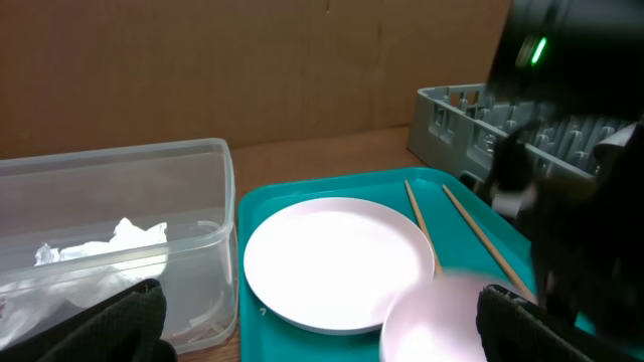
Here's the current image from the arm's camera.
After a 80 cm push forward along its pointing axis, is the end effector still shy of the square grey plastic dish rack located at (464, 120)? (yes/no) no
Would the gripper still be short of the plate located at (338, 251) after advancing 10 cm in the direction it points? (yes/no) yes
Sideways, where's the square grey plastic dish rack compared to the fingertips? 19.4 cm right
Current distance from fingertips to the chopstick located at (410, 192)? approx. 37.6 cm
Identify whether the plate located at (338, 251) is left or right of the gripper in the image. right
